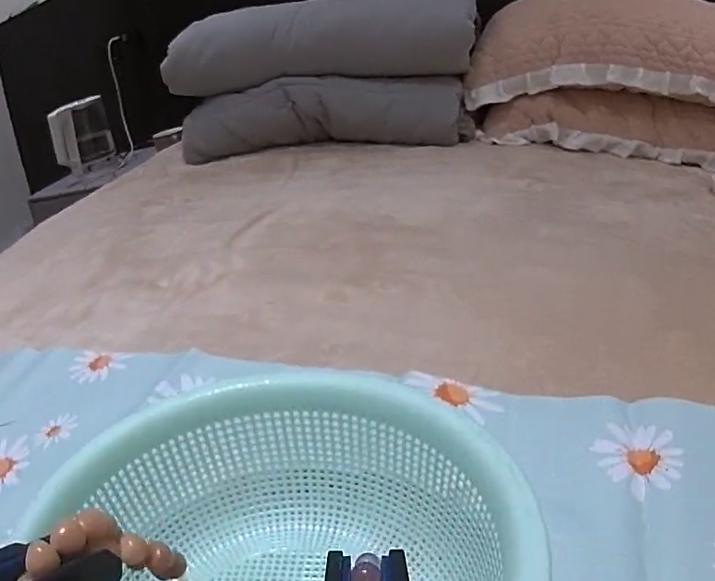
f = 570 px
Query: Guess how far the spot at <361, 148> is from the lens. In centimeters, please.
Result: Maybe 112.1 cm.
Query: Need the closer of the spot at <119, 501> and the spot at <513, 139> to the camera.
Result: The spot at <119, 501>, by the look of it.
Query: Estimate depth: the spot at <382, 136>. In centimeters, please.
Result: Around 110.7 cm.
Query: Camera-to-spot at <55, 371> range? In centimeters, please.
Result: Approximately 45.6 cm.
Query: If I'm looking through this camera, how far away is the spot at <414, 102>? In centimeters, please.
Result: 106.3 cm or so.
Query: Give me the depth of the spot at <337, 122>. In centimeters, please.
Result: 111.0 cm, roughly.
